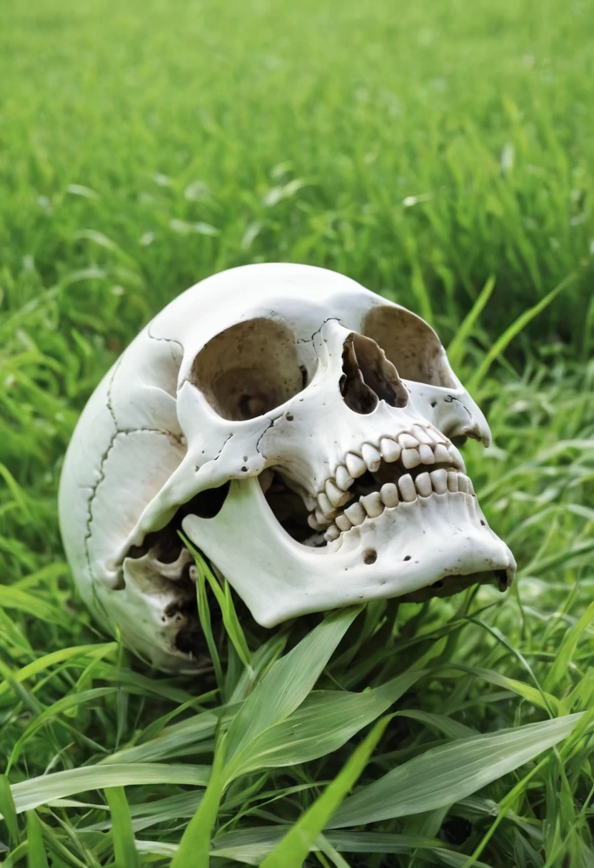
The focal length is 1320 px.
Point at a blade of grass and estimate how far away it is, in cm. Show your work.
Position in the image: (452, 771)
Edges: (330, 824), (582, 714)
Apparent size = sqrt((582 - 330)^2 + (824 - 714)^2) = 275 px
Physical size: about 10.4 cm
Distance = focal length * physical size / apparent size = 1320 * 10.4 / 275 = 49.9 cm
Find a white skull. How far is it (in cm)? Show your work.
Position in the image: (272, 462)
Edges: (60, 510), (480, 413)
Apparent size = sqrt((480 - 60)^2 + (510 - 413)^2) = 431 px
Physical size: about 18.5 cm
Distance = focal length * physical size / apparent size = 1320 * 18.5 / 431 = 56.7 cm
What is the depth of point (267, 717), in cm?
50.8
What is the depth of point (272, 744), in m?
0.507
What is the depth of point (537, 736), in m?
0.505
